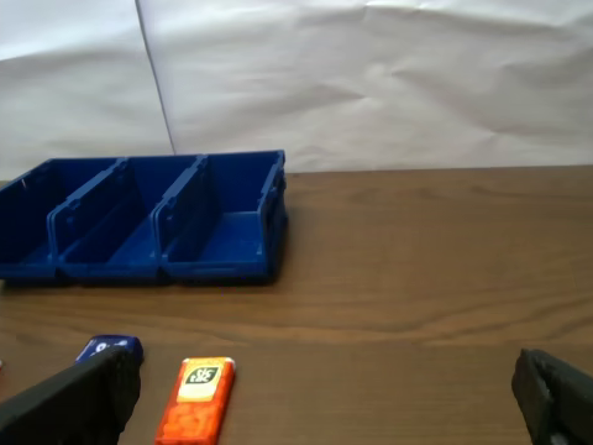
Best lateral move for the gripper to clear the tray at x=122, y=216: right.
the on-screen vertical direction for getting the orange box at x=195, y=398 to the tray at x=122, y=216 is up
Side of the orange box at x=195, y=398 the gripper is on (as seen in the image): right
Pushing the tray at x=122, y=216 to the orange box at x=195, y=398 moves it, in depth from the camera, closer
